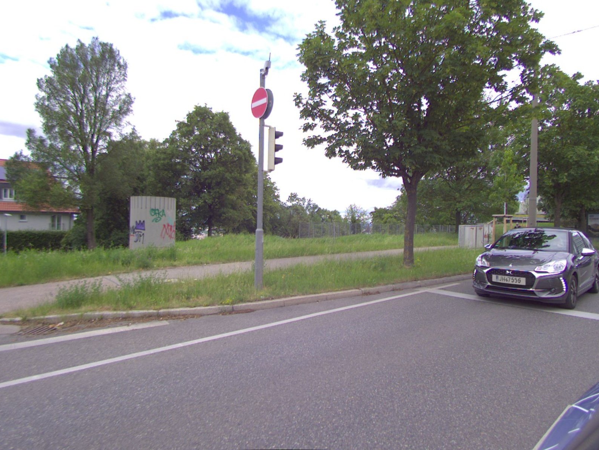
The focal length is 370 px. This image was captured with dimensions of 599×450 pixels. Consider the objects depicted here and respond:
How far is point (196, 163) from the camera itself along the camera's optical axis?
36.3 meters

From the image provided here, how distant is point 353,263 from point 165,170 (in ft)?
89.3

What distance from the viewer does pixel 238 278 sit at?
7716 mm

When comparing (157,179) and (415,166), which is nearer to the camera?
(415,166)

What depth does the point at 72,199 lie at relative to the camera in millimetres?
30429

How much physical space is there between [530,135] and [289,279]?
1983 centimetres

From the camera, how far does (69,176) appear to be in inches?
1187

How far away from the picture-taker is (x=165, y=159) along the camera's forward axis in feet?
109

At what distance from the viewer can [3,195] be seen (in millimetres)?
42647

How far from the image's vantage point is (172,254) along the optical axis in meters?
12.2

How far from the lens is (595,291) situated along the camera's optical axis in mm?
8641

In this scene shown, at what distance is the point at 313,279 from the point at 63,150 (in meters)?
29.7

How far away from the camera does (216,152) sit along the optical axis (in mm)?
32853

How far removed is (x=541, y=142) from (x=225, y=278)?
794 inches

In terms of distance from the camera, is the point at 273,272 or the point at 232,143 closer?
the point at 273,272

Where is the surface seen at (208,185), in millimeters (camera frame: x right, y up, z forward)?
(-8759, 3649, 35303)

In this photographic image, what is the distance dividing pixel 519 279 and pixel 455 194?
2738 cm

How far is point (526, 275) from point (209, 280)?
19.7ft

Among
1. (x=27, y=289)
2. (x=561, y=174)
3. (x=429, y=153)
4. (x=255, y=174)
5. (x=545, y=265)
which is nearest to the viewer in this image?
(x=545, y=265)

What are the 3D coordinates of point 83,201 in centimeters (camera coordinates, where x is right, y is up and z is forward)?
(-1882, 199, 3162)

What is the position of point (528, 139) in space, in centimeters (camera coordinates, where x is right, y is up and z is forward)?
(1283, 462, 2136)

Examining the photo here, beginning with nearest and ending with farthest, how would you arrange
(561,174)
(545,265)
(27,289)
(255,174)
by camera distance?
(545,265), (27,289), (561,174), (255,174)

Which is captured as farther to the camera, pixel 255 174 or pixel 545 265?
pixel 255 174
